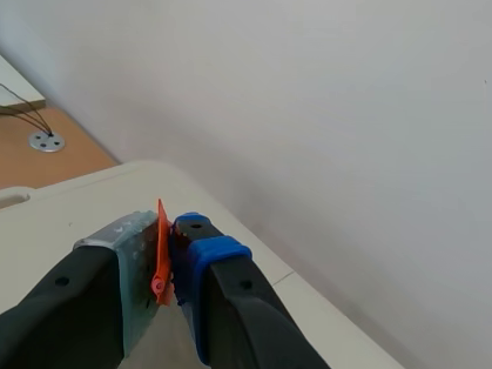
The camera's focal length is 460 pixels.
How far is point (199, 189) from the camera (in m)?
0.654
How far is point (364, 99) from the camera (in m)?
0.591
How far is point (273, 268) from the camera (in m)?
0.576
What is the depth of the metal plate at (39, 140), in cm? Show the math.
True size ≈ 7.3 cm
Edges: (28, 139), (63, 144)
Apparent size = √((63 − 28)² + (144 − 139)²) = 35 px
Distance = focal length × true size / apparent size = 460 × 7.3 / 35 = 95.9 cm
